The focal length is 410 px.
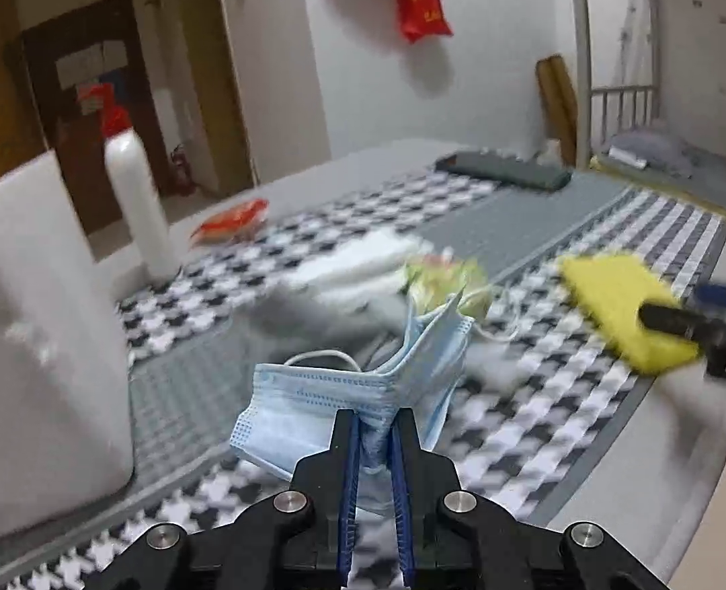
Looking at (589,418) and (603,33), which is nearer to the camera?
(589,418)

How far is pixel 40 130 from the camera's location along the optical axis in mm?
2493

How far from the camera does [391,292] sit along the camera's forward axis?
271 millimetres

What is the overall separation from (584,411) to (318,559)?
16.9 cm

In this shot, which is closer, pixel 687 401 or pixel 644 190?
pixel 687 401

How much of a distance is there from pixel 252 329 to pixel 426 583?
0.163 m

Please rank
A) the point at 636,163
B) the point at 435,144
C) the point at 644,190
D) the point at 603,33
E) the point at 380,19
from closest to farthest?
the point at 644,190, the point at 435,144, the point at 636,163, the point at 380,19, the point at 603,33

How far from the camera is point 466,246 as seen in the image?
13.20 inches

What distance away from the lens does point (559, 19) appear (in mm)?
1819

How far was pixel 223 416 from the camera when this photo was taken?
0.709ft

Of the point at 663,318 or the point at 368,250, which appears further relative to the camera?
the point at 368,250

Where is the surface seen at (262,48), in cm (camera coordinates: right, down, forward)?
(-42.7, -104.5, 149.0)

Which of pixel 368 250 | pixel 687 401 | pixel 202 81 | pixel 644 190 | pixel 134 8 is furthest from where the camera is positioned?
pixel 134 8

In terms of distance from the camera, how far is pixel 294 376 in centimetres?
12.9

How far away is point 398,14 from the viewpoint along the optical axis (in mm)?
1326

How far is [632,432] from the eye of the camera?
163 millimetres

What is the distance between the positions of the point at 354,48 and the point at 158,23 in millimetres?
2575

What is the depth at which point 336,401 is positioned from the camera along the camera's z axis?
4.78 inches

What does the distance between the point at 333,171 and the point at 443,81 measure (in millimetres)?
1308

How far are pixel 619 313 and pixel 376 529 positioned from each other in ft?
0.608

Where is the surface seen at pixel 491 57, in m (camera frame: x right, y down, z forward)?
(0.602, -1.144, 1.681)

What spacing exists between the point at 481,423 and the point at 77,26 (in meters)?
4.053

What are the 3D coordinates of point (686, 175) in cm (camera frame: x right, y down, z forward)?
(116.9, -45.4, 112.0)
